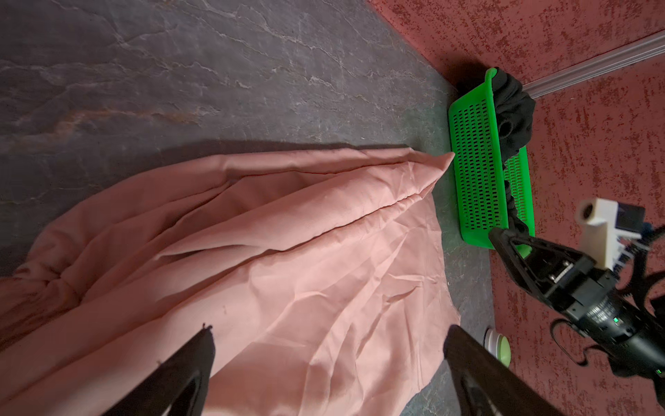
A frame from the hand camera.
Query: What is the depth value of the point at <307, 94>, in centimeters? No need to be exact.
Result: ~28 centimeters
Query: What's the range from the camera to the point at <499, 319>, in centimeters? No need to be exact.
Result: ~69 centimeters
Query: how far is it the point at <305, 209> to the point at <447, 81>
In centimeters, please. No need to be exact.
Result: ~56 centimeters
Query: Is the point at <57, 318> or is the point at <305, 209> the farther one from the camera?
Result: the point at <305, 209>
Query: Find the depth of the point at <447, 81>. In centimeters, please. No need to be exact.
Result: ~57 centimeters
